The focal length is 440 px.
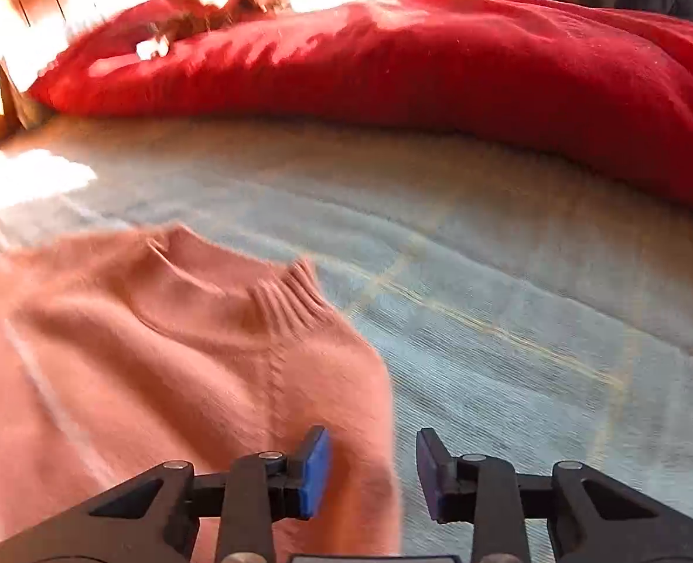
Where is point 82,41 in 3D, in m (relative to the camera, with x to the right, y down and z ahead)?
(-0.739, -0.695, 0.918)

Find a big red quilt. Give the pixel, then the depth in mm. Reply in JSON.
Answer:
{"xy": [506, 63], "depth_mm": 316}

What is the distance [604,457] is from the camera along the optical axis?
0.559ft

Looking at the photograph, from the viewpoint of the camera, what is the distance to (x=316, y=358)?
0.224 meters

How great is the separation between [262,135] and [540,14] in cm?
34.4

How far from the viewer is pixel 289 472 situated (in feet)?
0.316

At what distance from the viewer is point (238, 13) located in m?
0.809

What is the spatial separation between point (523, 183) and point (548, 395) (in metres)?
0.199

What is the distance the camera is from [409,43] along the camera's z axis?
36.3 centimetres

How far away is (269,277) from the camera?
262mm

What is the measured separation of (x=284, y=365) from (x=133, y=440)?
0.094 m

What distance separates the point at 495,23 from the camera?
365 millimetres

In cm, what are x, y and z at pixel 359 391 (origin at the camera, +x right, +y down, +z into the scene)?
(0.6, 5.2, 20.4)

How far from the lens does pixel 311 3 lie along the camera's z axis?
78.7cm

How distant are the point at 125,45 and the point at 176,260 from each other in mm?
914

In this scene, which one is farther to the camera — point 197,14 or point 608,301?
point 197,14

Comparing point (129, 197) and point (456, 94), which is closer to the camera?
point (456, 94)

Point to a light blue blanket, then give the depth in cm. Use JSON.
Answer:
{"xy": [565, 316], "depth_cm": 23.5}

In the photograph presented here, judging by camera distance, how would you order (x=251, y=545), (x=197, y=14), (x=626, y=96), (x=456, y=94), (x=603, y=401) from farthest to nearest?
(x=197, y=14)
(x=456, y=94)
(x=626, y=96)
(x=603, y=401)
(x=251, y=545)
